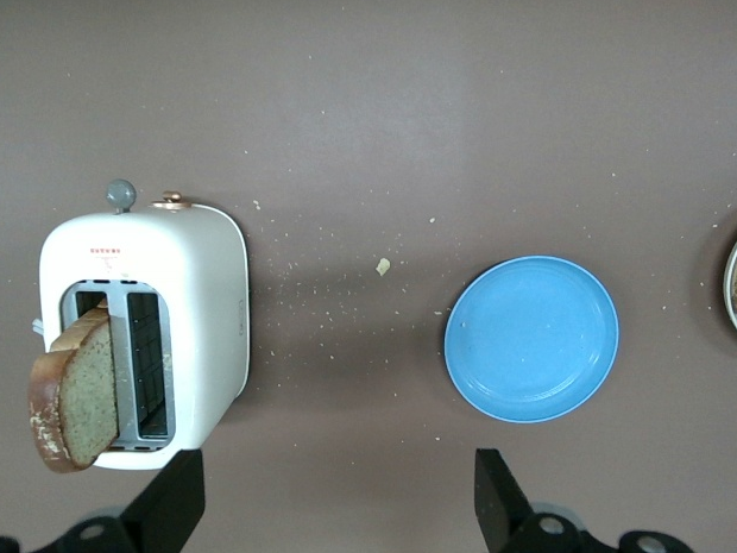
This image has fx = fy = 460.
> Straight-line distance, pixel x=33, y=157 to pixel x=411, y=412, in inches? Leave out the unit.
20.3
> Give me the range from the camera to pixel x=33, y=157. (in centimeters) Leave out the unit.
50.2
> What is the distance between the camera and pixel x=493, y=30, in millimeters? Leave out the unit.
479
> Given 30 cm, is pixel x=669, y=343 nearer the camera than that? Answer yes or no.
no
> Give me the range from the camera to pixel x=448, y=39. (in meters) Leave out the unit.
0.481
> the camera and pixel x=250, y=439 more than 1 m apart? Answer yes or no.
no
